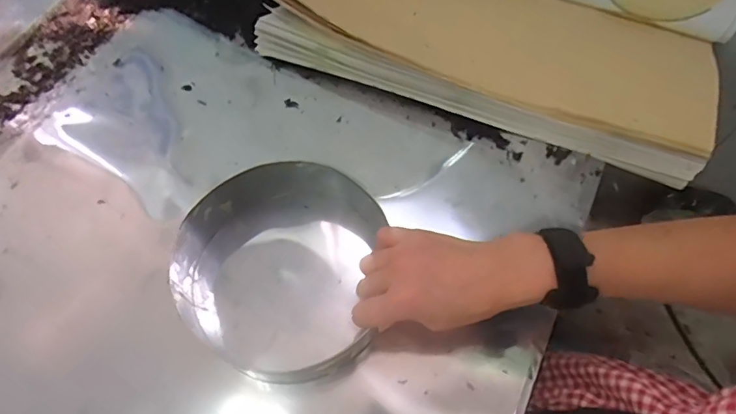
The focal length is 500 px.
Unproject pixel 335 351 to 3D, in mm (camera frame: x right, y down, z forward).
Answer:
(-28, 126, 433)

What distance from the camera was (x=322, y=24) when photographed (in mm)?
533

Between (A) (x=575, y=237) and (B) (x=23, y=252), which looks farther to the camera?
(B) (x=23, y=252)

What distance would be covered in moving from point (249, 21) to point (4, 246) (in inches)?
14.09

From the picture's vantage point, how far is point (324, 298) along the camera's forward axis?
448mm

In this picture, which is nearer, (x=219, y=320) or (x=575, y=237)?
(x=575, y=237)

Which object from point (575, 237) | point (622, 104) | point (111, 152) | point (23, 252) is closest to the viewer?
point (575, 237)

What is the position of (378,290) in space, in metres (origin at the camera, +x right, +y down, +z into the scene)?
(0.008, 0.062, 0.370)

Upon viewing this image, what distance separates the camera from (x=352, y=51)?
0.537 meters

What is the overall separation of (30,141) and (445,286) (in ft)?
1.490

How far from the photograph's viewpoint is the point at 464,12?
661mm

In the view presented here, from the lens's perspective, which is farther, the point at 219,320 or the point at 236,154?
the point at 236,154

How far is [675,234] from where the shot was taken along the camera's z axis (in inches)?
12.88

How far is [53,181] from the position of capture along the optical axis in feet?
1.625

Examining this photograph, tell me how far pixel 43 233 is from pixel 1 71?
223 millimetres

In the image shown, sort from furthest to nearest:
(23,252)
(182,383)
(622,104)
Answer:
(622,104)
(23,252)
(182,383)

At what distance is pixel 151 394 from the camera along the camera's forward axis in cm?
41.2

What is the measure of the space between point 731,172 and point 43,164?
1058mm

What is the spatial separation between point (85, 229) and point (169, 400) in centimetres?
18.5

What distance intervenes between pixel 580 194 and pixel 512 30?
269mm

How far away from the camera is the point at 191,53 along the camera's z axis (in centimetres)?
58.1

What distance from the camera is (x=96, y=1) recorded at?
1.981ft

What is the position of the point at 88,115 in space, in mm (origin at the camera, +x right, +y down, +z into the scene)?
(-299, -98, 533)
